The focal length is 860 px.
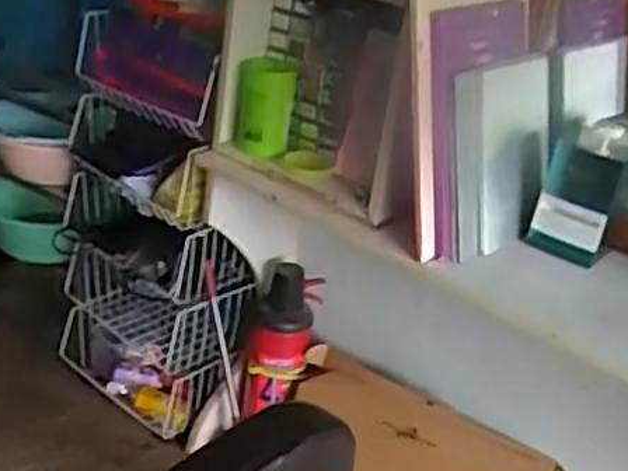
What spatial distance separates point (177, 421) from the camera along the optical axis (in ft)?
6.13

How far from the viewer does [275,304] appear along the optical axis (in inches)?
73.82

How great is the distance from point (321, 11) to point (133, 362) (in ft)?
2.91

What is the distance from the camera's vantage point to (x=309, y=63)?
150.9cm

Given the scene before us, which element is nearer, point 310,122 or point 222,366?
point 310,122

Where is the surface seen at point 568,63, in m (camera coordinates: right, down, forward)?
(0.464, -0.314, 1.614)

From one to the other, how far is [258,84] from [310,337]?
23.22 inches

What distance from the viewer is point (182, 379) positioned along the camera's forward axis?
6.053 ft

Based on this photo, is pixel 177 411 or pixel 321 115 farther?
pixel 177 411

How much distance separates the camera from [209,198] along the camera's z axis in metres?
1.63

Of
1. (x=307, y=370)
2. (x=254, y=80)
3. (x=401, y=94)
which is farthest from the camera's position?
(x=307, y=370)

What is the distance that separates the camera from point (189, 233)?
5.485 feet

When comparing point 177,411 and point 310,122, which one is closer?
point 310,122

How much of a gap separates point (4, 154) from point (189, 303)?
58.9 cm

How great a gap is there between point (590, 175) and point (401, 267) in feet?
1.15

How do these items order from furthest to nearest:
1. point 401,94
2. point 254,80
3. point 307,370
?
point 307,370, point 254,80, point 401,94

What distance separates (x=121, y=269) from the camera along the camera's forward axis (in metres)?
1.81

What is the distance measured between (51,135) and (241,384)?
0.72 meters

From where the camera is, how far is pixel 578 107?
164.9cm

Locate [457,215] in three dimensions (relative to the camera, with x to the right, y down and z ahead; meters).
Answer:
(0.225, -0.032, 1.370)

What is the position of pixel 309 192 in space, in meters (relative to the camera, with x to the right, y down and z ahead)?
(-0.009, -0.076, 1.526)

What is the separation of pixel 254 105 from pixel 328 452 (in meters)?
0.87

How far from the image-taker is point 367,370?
182.0 cm
